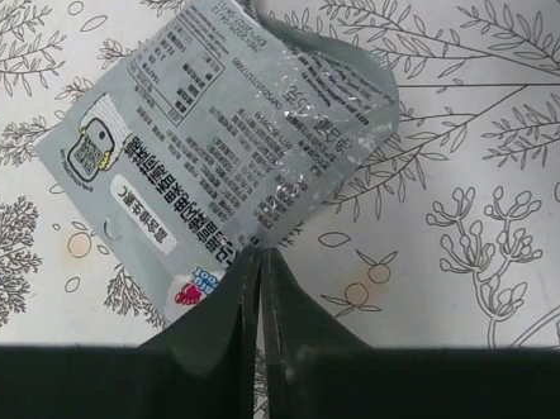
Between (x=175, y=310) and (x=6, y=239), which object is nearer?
(x=175, y=310)

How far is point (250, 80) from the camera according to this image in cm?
13.4

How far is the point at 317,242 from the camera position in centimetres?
15.1

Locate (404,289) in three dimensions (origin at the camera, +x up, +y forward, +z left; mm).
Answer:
(-23, 144, -36)

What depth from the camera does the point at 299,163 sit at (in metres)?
0.134

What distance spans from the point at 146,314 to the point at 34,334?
4.3cm

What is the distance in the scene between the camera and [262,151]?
134mm

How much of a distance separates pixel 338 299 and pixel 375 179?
38 millimetres

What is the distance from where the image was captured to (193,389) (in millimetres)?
43

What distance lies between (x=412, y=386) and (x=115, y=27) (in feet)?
0.590

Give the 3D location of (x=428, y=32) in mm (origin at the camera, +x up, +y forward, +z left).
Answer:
(56, 153, -47)

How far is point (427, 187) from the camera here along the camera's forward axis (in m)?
0.147

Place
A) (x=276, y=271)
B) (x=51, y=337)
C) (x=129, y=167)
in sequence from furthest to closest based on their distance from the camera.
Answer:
1. (x=51, y=337)
2. (x=129, y=167)
3. (x=276, y=271)

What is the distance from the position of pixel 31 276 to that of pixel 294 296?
4.46 inches

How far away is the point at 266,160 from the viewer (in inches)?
5.28

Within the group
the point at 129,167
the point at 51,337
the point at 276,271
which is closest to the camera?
the point at 276,271

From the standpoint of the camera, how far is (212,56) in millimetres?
136

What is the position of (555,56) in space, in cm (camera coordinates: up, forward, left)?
(4.5, 14.4, -8.1)

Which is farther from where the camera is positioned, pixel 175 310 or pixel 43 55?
pixel 43 55

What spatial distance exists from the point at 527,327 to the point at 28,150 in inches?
6.91

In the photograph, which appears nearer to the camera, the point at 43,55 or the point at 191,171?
the point at 191,171

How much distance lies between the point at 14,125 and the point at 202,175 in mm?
94

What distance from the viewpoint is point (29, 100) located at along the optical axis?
0.599 feet
